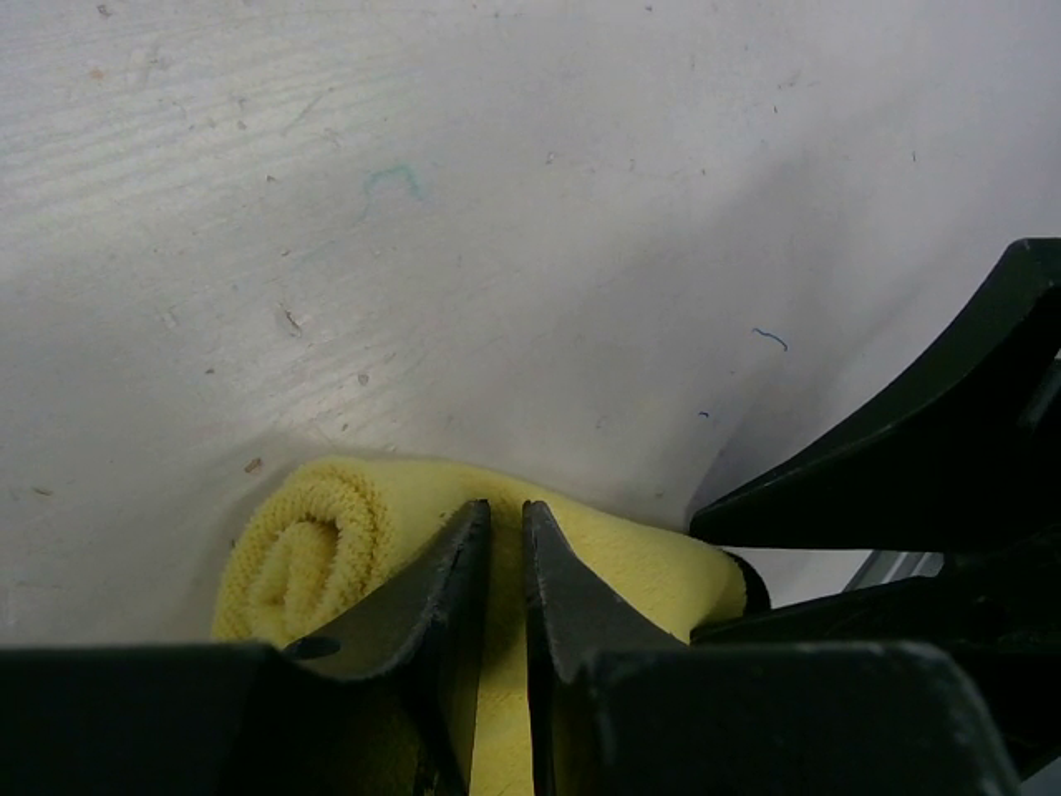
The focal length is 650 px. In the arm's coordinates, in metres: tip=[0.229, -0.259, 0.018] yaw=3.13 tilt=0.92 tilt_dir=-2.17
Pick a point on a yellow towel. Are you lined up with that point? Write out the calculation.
Yellow towel: pixel (348, 521)
Going straight down, the gripper lands at: (504, 509)
Error right in the picture ≈ -0.038 m
Error up in the picture ≈ 0.005 m
Picture right, in the arm's axes = (cos(yaw), sin(yaw)) = (cos(3.13), sin(3.13)) = (-1.000, 0.012)
Picture up, in the arm's axes = (-sin(yaw), cos(yaw)) = (-0.012, -1.000)
Move = error right × picture right + error up × picture up = -0.038 × (-1.000, 0.012) + 0.005 × (-0.012, -1.000) = (0.038, -0.005) m
Goal = tip + move = (0.229, -0.259) + (0.038, -0.005) = (0.267, -0.264) m
Distance to move = √(0.038² + (-0.005)²) = 0.038 m
Lined up (within 0.02 m)? 0.038 ≥ 0.02, so no
